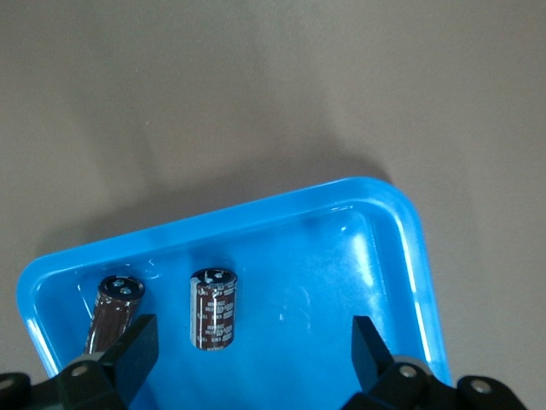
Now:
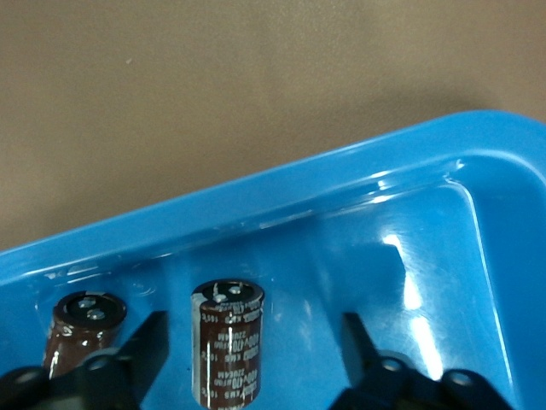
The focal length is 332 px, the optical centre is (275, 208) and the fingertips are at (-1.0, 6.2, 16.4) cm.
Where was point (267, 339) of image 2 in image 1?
[239, 305]
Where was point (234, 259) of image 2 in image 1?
[218, 254]
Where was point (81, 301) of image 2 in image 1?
[114, 281]
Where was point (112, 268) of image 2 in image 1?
[132, 261]
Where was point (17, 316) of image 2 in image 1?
[66, 292]
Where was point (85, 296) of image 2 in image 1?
[117, 279]
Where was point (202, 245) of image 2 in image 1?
[195, 247]
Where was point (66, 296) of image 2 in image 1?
[105, 279]
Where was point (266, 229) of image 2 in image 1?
[238, 237]
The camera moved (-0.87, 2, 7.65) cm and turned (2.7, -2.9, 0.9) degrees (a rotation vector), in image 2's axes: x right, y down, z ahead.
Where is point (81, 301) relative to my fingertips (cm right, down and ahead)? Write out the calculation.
Match in image 1: (114, 281)
Lens distortion: small
Without the rotation = (114, 281) rotated by (-2.7, 2.9, -0.9) degrees = (134, 298)
Parallax in x = 134 - 81 = 53 px
Pixels from centre = 134 - 275 = -141 px
Depth = (focal length * move right - pixels from centre * move ahead) / parallax = (332 * (-0.87) - (-141) * 7.65) / 53 = (-288.84 - (-1078.65)) / 53 = 789.81 / 53 = 14.9 cm
Right of the camera = (x - centre x) * depth / focal length = (81 - 275) * 14.9 / 332 = -8.7 cm
Down from the camera = (y - centre y) * depth / focal length = (301 - 208) * 14.9 / 332 = 4.2 cm
From the fingertips = (right, down, depth) - fingertips = (-8.7, 4.2, 14.9) - (-1.0, 6.2, 16.4) = (-7.7, -2.0, -1.5) cm
Is that point where the fingertips would close? no
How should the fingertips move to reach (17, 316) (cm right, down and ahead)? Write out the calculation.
Match in image 1: (66, 292)
Lens distortion: small
Without the rotation = (66, 292) rotated by (-2.7, 2.9, -0.9) degrees = (88, 309)
Parallax in x = 88 - 17 = 71 px
Pixels from centre = 88 - 275 = -187 px
Depth = (focal length * move right - pixels from centre * move ahead) / parallax = (332 * (-0.87) - (-187) * 7.65) / 71 = (-288.84 - (-1430.55)) / 71 = 1141.71 / 71 = 16.1 cm
Right of the camera ≈ -12.7 cm
Down from the camera ≈ 5.3 cm
From the fingertips = (right, down, depth) - fingertips = (-12.7, 5.3, 16.1) - (-1.0, 6.2, 16.4) = (-11.7, -0.9, -0.3) cm
Is that point where the fingertips would close? no
